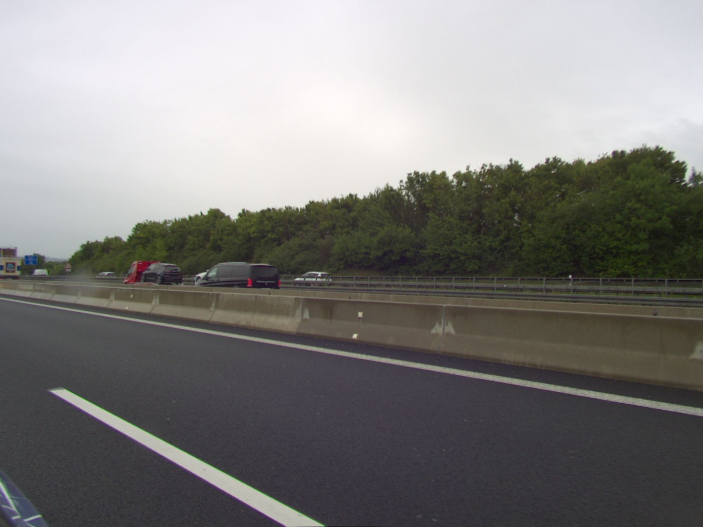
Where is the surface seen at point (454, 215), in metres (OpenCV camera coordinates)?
(12.35, -5.57, 52.50)

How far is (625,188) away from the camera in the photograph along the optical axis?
37.6 meters

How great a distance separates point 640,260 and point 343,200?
41.9 metres

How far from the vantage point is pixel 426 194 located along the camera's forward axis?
53.5 metres

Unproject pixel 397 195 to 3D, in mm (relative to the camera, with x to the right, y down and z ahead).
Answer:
(6105, -8721, 57791)

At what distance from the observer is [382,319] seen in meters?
8.30

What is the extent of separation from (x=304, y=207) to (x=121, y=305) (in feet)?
202

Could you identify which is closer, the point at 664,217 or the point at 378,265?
the point at 664,217

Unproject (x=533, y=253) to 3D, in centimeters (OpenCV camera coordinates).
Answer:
(1721, -91, 4184)

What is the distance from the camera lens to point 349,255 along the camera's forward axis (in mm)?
56753

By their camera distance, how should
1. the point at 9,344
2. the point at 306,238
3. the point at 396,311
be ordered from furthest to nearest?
1. the point at 306,238
2. the point at 9,344
3. the point at 396,311

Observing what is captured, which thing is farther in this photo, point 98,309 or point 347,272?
point 347,272

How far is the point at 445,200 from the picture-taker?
167ft

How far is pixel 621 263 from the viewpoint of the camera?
36985 mm

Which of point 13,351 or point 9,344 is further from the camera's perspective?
point 9,344

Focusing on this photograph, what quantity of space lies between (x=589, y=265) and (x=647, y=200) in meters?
6.70

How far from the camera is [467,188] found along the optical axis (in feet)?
163

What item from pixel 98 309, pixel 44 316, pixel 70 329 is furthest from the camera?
pixel 98 309

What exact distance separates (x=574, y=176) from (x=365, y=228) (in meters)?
24.5

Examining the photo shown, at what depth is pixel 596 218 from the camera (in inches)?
1512

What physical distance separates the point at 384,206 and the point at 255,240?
28651mm

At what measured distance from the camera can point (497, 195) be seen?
4697 centimetres

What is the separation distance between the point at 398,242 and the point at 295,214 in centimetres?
2749
